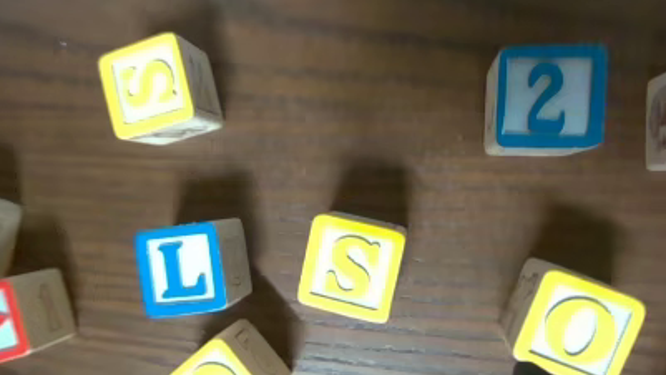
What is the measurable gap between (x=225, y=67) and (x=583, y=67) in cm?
12.4

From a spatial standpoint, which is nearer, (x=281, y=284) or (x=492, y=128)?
(x=492, y=128)

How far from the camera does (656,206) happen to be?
0.18 meters

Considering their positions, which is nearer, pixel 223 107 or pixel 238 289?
pixel 238 289

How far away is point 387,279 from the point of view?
168mm

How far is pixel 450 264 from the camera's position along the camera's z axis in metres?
0.20

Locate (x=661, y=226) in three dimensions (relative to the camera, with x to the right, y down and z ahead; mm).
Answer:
(109, 13, 185)

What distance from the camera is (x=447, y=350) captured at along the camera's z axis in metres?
0.19

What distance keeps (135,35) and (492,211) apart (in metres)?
0.15

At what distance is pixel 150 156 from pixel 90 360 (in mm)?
90

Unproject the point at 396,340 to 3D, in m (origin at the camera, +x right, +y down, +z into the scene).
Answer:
(0.023, 0.057, 0.197)

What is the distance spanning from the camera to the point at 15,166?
22.3 cm

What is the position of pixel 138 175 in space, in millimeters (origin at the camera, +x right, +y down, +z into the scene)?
(-79, -5, 214)

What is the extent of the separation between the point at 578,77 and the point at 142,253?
0.15 m

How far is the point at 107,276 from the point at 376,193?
115 millimetres

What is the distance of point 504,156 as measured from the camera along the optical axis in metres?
0.19

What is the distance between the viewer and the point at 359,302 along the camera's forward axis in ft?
0.56

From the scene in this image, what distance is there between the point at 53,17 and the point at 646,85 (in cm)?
22.5

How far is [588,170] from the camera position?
7.43 inches

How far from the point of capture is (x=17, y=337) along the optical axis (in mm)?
188
